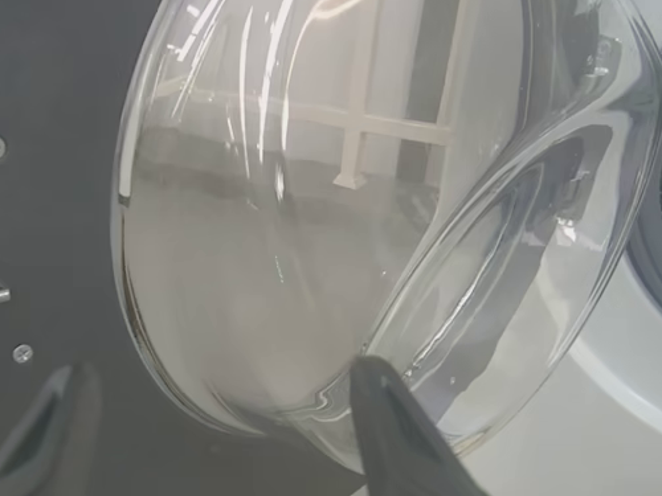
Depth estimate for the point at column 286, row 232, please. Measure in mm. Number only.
251
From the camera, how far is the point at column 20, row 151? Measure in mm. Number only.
173
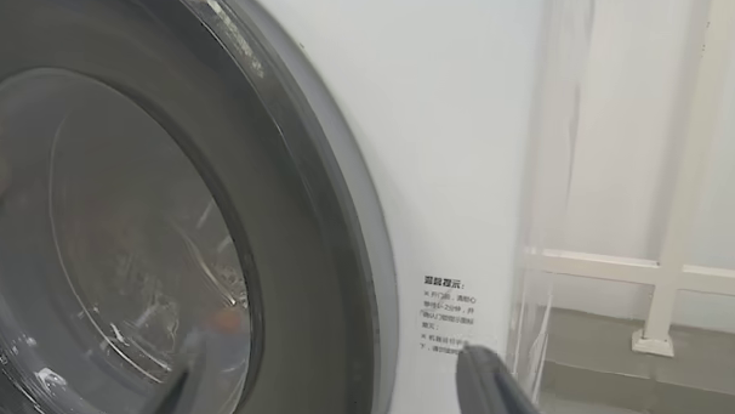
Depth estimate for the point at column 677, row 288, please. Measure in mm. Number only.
1044
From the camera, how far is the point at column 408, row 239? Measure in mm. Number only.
326
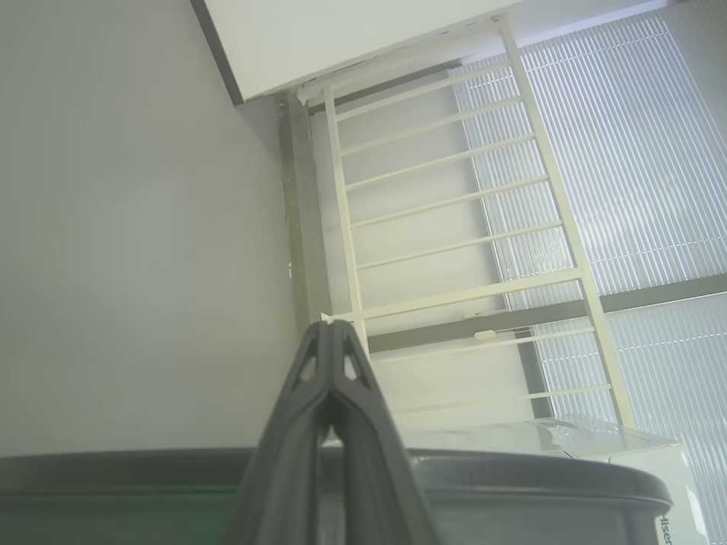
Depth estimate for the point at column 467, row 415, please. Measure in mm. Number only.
1325
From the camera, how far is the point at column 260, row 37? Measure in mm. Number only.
1210
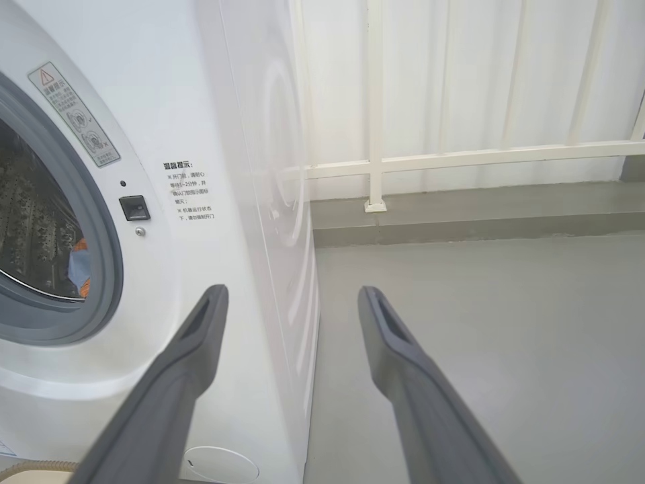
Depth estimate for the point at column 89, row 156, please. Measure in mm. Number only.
237
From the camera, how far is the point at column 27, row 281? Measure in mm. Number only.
414
